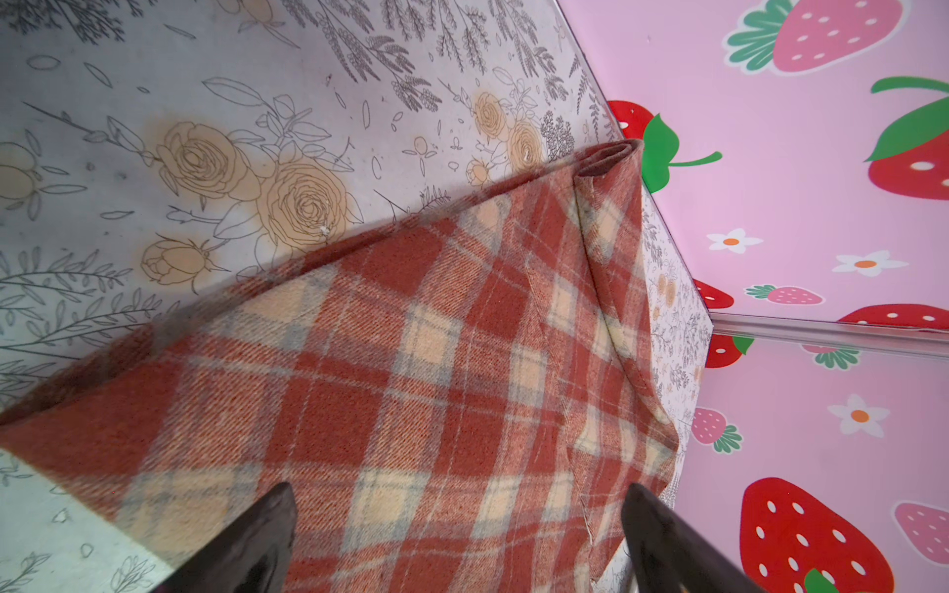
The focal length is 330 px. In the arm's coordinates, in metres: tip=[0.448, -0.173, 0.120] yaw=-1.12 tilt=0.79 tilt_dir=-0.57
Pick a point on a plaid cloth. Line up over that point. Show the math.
Plaid cloth: pixel (410, 384)
Where the gripper would land: (326, 404)
Gap right in the picture ≈ 0.051 m
Gap up in the picture ≈ 0.000 m
Picture right, in the arm's axes = (cos(yaw), sin(yaw)) = (cos(-1.12), sin(-1.12)) = (0.436, -0.900)
Picture up, in the arm's axes = (-sin(yaw), cos(yaw)) = (0.900, 0.436)
Move = gap right × picture right + gap up × picture up = 0.051 × (0.436, -0.900) + 0.000 × (0.900, 0.436) = (0.022, -0.046) m
Goal = tip + move = (0.448, -0.173) + (0.022, -0.046) = (0.470, -0.219) m
Length of the move = √(0.022² + (-0.046)²) = 0.051 m
Lined up before the move (within 0.02 m)? 0.051 ≥ 0.02, so no
